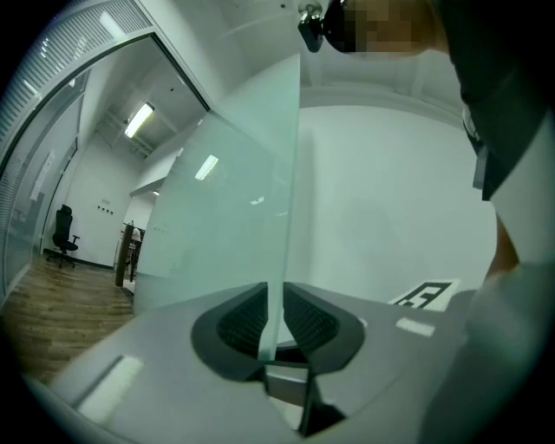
How far away from the viewer does the spot at (308, 118) sit? A rough figure will do. Answer: 0.8 metres
Give me the depth of the spot at (194, 110). A rough figure will do. Answer: 1.8 metres
Length of the straight line joining the spot at (308, 118) and the spot at (194, 110)? A rough figure will do. Answer: 2.4 metres
Find the depth of the spot at (159, 169). A rough figure will do. Answer: 1.8 metres
Along the viewing direction, how far away is the spot at (157, 180)? A rough figure will do. Answer: 1.7 metres
Report the point-to-point distance between the spot at (159, 169) and the spot at (157, 180). A rough figure will do. Answer: 0.3 metres
